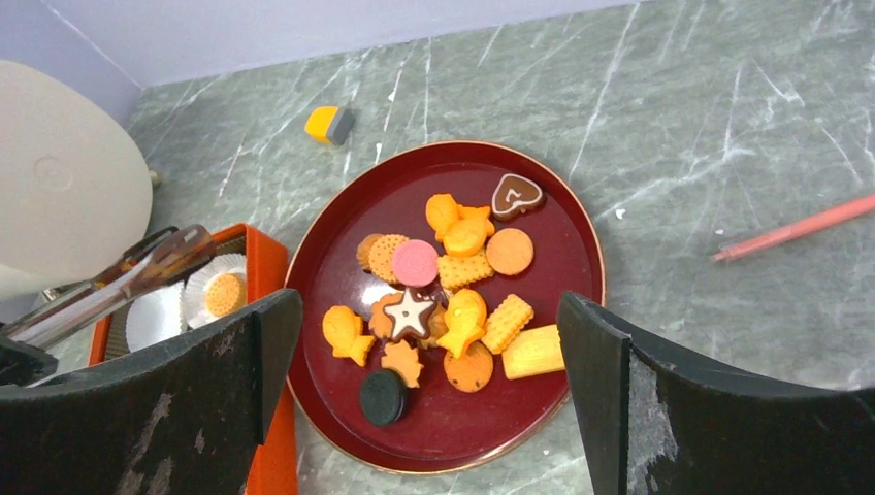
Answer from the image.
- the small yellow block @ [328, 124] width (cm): 6
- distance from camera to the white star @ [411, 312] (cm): 38
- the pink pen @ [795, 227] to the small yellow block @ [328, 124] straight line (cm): 46
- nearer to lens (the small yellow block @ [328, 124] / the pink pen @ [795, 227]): pink pen
